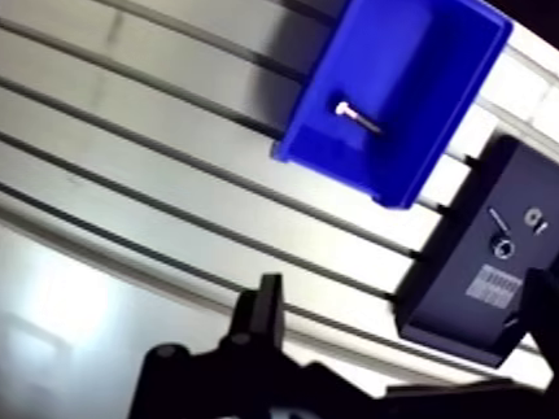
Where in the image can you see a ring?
(503,247)

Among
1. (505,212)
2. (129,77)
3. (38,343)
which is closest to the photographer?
(129,77)

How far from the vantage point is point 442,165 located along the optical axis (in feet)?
1.318

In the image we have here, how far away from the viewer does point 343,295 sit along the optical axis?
1.503 ft

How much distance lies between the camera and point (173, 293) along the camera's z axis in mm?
455

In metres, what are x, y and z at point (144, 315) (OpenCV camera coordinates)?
(-0.131, 0.102, 0.462)

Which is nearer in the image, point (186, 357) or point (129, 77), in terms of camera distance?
point (186, 357)

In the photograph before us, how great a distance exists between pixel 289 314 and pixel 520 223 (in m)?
0.234

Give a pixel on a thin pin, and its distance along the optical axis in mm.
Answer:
(498, 219), 410 mm

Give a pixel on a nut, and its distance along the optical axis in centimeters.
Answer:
[536,214], 40.8 centimeters

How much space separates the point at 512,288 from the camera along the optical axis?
44.3 cm

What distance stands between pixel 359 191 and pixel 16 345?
41.3 cm

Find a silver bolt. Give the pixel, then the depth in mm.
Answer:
(357, 117), 376 mm

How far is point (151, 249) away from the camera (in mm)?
453

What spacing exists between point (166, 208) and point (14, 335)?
0.246 metres

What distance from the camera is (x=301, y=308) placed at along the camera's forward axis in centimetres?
47.4

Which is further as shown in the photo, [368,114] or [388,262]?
[388,262]

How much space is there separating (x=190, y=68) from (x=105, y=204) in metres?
0.145

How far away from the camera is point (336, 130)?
391 millimetres

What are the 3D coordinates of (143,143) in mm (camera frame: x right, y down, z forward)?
(-115, -56, 408)

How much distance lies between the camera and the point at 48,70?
1.243 feet
